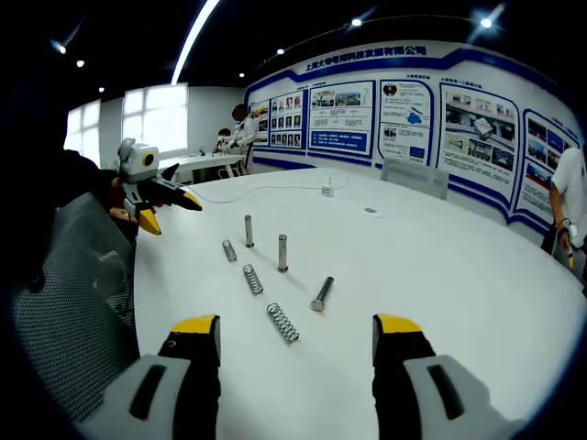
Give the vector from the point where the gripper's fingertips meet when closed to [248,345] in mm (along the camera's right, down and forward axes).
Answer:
(-55, 61, 43)

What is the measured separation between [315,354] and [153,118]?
505.7 cm

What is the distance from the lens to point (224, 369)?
0.137 metres

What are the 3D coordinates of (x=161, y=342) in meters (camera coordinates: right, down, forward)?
(-0.150, 0.129, 0.146)

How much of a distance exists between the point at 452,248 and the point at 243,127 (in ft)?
9.352

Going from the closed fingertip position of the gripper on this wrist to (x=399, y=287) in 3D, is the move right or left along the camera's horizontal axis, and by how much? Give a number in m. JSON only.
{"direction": "right", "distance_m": 0.150}

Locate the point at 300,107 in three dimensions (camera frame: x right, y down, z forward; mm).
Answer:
(57, -2050, 2885)

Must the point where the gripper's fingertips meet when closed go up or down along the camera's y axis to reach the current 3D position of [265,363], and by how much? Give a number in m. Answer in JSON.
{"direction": "down", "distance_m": 0.070}

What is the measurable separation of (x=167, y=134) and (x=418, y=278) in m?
5.008

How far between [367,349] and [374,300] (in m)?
0.081

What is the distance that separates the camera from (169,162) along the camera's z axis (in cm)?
222.2

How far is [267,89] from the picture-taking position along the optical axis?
3.412 meters

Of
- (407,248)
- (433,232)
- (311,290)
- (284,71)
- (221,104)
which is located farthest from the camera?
(221,104)

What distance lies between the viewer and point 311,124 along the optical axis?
2.815 metres

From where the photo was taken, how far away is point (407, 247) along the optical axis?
0.361 metres

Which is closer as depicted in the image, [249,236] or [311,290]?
[311,290]

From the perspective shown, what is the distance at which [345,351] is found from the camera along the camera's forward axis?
0.165 metres

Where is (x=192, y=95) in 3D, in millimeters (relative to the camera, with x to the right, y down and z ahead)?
(-2523, -3149, 3350)

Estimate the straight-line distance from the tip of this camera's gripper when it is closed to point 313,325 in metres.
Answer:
0.089

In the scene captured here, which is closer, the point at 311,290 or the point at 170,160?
the point at 311,290

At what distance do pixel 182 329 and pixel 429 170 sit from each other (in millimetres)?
1248

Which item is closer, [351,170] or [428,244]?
[428,244]

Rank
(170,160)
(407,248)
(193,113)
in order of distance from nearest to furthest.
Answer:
(407,248) → (170,160) → (193,113)

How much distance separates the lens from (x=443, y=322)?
0.179 metres

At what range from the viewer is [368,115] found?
80.02 inches

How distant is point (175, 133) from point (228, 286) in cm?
483.3

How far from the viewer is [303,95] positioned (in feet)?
9.013
